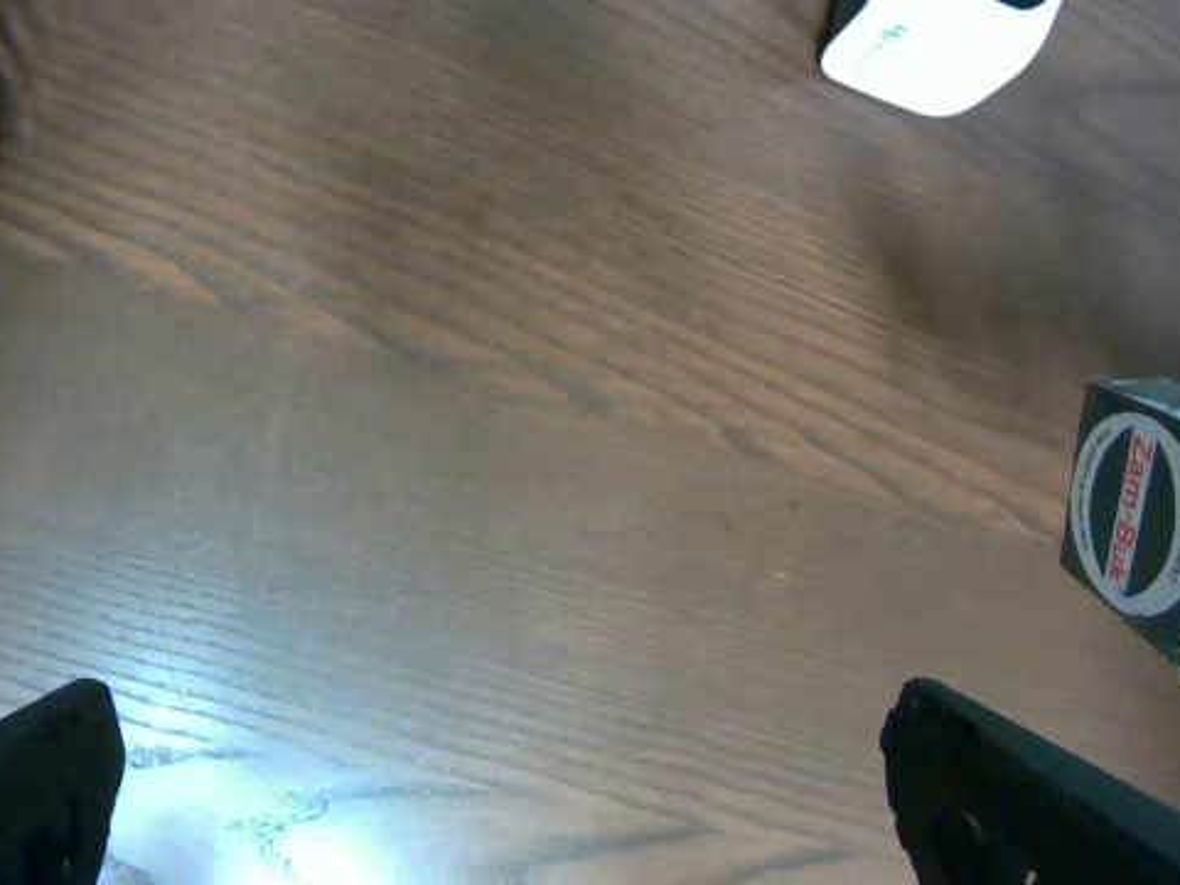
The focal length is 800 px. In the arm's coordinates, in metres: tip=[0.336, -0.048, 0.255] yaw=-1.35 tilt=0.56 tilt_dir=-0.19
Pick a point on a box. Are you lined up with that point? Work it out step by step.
Box: at (1168, 532)
Spot straight below the gripper: (345, 552)
Gap right in the picture ≈ 0.193 m
Gap up in the picture ≈ 0.018 m
Picture right, in the arm's axes = (cos(yaw), sin(yaw)) = (cos(-1.35), sin(-1.35)) = (0.219, -0.976)
Picture up, in the arm's axes = (-sin(yaw), cos(yaw)) = (0.976, 0.219)
Move = gap right × picture right + gap up × picture up = 0.193 × (0.219, -0.976) + 0.018 × (0.976, 0.219) = (0.060, -0.184) m
Goal = tip + move = (0.336, -0.048) + (0.060, -0.184) = (0.396, -0.232) m
Distance to move = √(0.060² + (-0.184)²) = 0.194 m
Lined up (within 0.02 m)? 0.194 ≥ 0.02, so no
